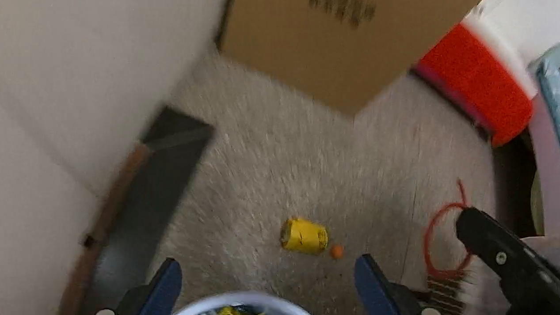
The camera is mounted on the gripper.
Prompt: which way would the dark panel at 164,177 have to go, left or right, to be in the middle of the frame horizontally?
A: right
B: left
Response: A

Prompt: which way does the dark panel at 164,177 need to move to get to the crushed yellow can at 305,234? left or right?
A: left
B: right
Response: B

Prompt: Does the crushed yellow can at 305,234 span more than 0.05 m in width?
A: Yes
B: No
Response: A

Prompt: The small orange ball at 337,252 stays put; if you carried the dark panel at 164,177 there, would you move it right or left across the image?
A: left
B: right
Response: B

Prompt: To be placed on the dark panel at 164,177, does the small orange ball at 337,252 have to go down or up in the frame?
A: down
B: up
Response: B

